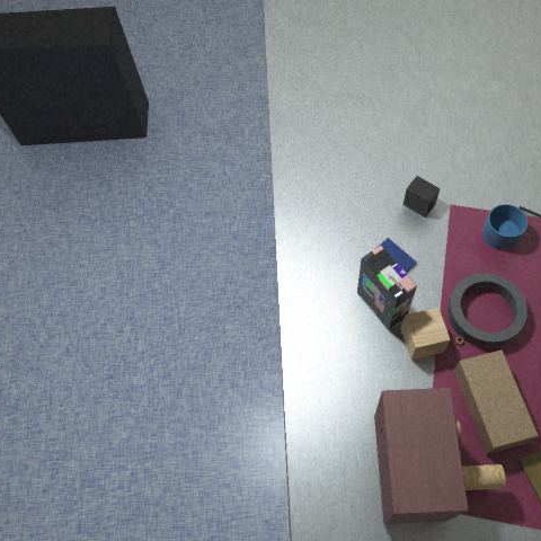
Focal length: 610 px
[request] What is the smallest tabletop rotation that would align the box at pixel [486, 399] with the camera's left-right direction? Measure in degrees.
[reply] 77
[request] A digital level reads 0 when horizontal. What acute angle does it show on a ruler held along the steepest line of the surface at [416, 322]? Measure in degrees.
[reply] 0
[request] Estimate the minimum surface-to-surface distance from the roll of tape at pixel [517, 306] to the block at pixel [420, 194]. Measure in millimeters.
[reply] 121
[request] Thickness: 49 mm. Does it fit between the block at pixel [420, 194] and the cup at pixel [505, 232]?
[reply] yep
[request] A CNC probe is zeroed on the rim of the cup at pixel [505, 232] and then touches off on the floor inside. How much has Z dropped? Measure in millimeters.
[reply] 34
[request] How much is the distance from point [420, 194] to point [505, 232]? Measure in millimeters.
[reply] 138
